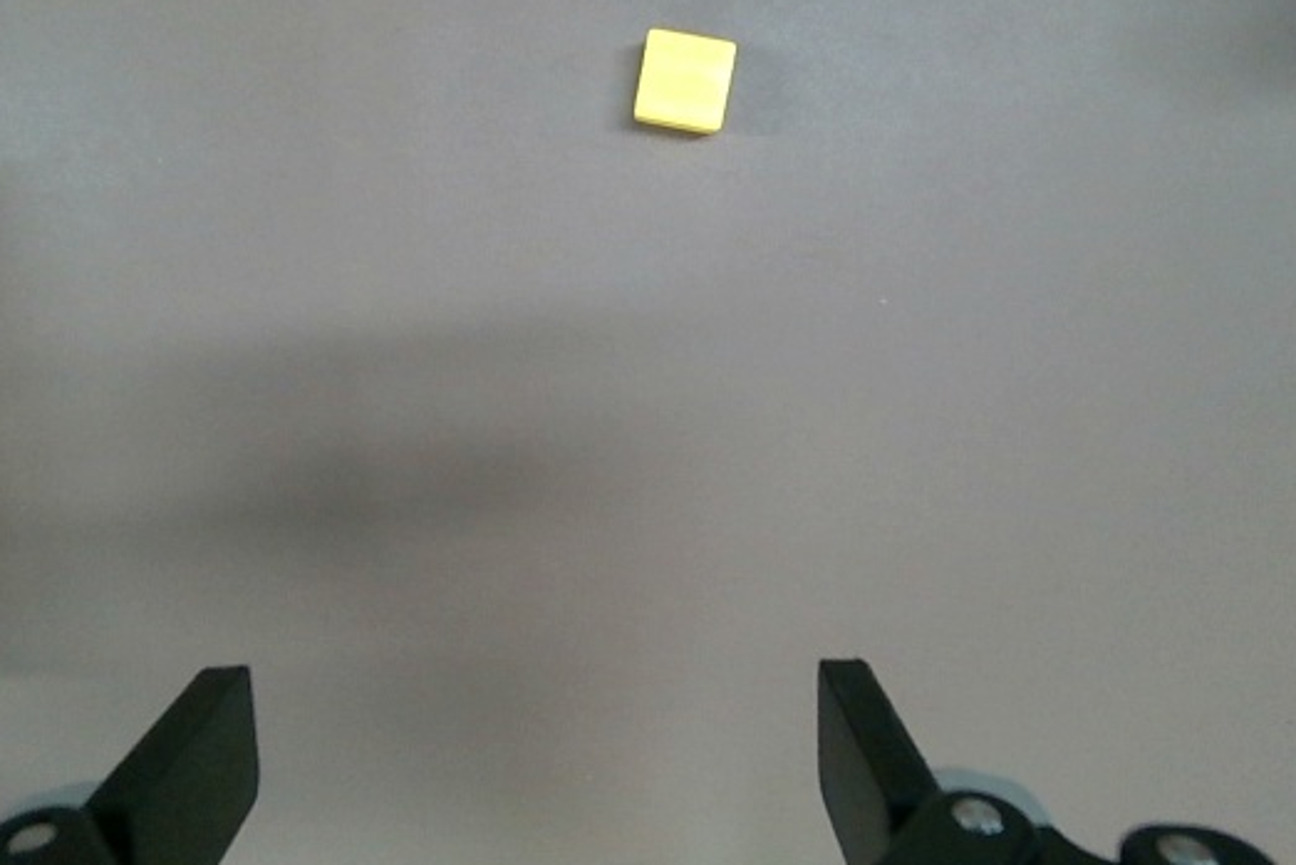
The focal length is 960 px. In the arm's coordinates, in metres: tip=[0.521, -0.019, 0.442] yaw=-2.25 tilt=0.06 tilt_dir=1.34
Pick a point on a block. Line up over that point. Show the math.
Block: pixel (682, 80)
Spot straight below the gripper: (617, 325)
Offset right in the image ≈ 0.038 m
Offset up in the image ≈ 0.144 m
Image right, in the arm's axes = (cos(yaw), sin(yaw)) = (cos(-2.25), sin(-2.25)) = (-0.628, -0.778)
Image up, in the arm's axes = (-sin(yaw), cos(yaw)) = (0.778, -0.628)
Move = offset right · image right + offset up · image up = 0.038 · (-0.628, -0.778) + 0.144 · (0.778, -0.628) = (0.088, -0.120) m
New position = tip + move = (0.521, -0.019) + (0.088, -0.120) = (0.609, -0.139) m
Length of the move = √(0.088² + (-0.120)²) = 0.149 m
Lined up already (within 0.02 m)? 0.149 ≥ 0.02, so no
